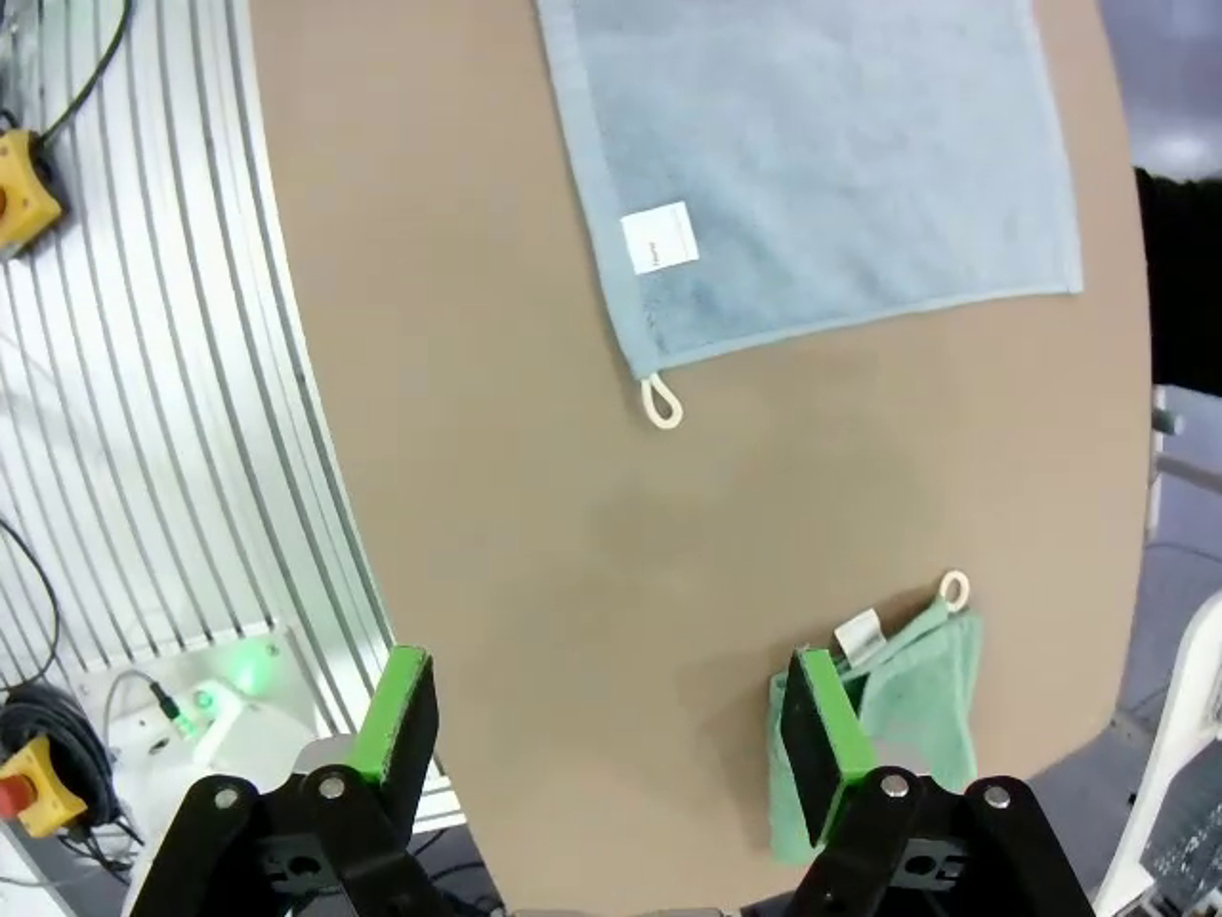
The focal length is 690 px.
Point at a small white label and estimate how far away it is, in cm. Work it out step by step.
Pixel: (659, 234)
Edges: (653, 210), (667, 266)
Apparent size = √((667 − 653)² + (266 − 210)²) = 58 px
True size ≈ 3.1 cm
Distance from the camera = focal length × true size / apparent size = 690 × 3.1 / 58 = 36.9 cm
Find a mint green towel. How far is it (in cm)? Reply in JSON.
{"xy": [913, 688], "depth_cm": 43.8}
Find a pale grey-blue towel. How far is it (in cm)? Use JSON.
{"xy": [863, 161], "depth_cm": 35.5}
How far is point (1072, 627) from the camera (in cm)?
48.7
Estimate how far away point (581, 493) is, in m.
0.375
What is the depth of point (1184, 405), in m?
1.598
